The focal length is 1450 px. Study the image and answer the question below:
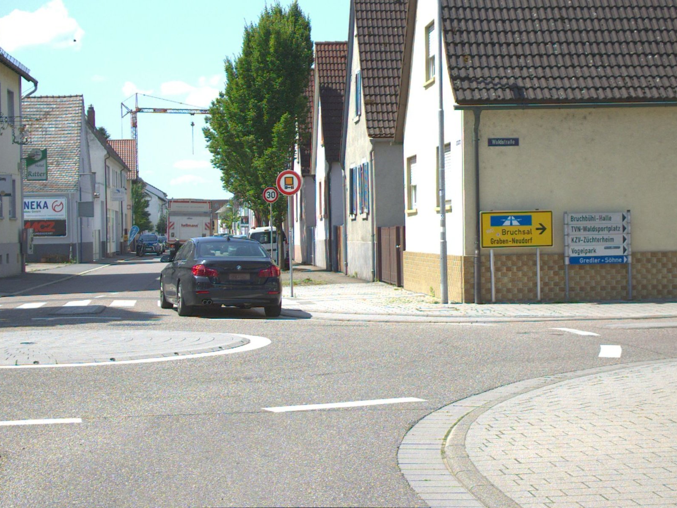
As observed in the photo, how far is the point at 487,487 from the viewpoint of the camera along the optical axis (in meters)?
8.47

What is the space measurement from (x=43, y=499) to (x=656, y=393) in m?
6.28

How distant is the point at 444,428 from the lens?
11.1 meters

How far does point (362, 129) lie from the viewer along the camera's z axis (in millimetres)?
47479

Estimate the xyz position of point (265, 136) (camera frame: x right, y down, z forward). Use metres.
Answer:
(-2.73, -4.39, 54.26)

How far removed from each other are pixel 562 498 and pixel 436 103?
81.7ft

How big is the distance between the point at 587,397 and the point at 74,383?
488 cm

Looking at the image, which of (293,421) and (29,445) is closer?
(29,445)

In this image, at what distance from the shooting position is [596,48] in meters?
28.6

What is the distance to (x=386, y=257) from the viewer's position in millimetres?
41484

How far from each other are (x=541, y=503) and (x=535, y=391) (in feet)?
17.5

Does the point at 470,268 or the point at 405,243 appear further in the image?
the point at 405,243

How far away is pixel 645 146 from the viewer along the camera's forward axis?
27956mm

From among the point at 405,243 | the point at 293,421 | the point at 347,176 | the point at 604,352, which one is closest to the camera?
the point at 293,421

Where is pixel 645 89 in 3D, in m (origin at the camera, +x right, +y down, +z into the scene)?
(5.87, -3.12, 27.85)

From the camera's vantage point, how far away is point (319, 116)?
53.6 meters

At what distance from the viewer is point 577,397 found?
12.5 m

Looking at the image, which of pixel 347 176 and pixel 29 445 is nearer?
pixel 29 445

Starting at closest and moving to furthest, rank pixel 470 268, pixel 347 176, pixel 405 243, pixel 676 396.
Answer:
pixel 676 396 < pixel 470 268 < pixel 405 243 < pixel 347 176

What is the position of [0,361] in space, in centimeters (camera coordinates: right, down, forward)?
(-364, 115, 1554)

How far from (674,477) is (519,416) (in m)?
3.00

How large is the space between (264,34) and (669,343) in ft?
128

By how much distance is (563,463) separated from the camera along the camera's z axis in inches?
359
